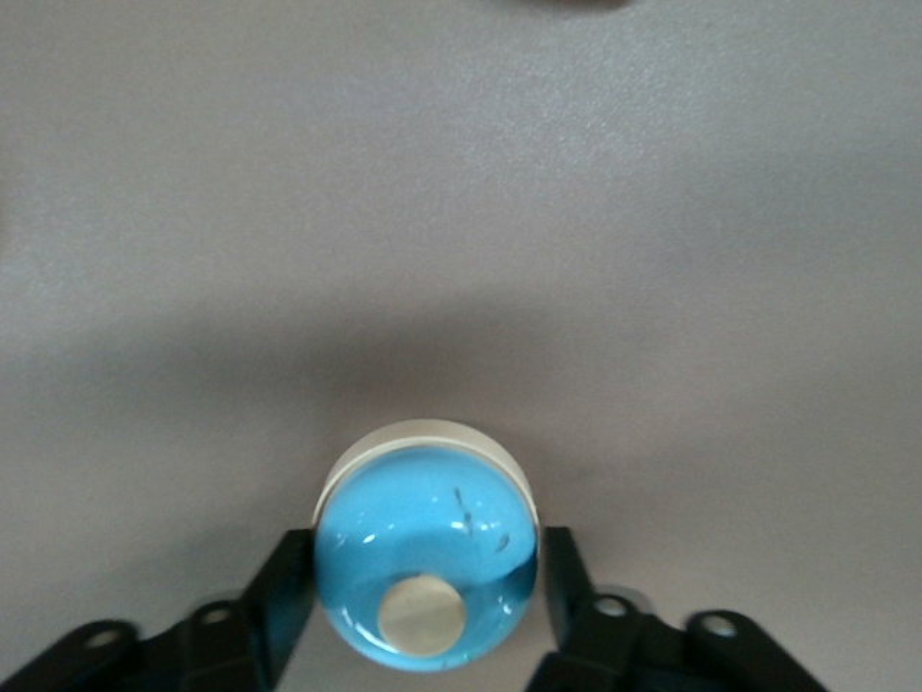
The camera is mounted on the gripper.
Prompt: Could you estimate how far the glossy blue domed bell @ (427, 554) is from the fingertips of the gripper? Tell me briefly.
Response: Measured at the fingertips, my distance to the glossy blue domed bell @ (427, 554) is 4.2 cm.

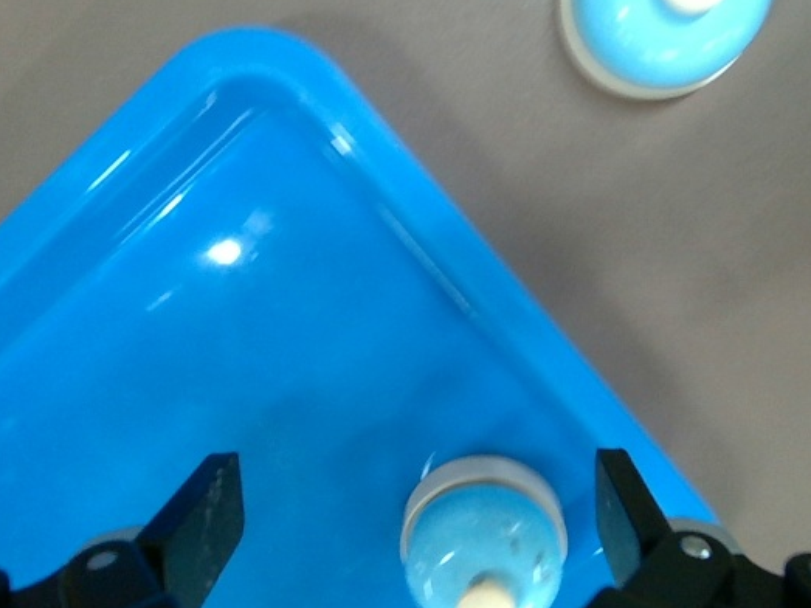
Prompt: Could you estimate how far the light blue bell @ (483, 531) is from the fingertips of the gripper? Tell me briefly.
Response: Measured at the fingertips, my distance to the light blue bell @ (483, 531) is 6.2 cm.

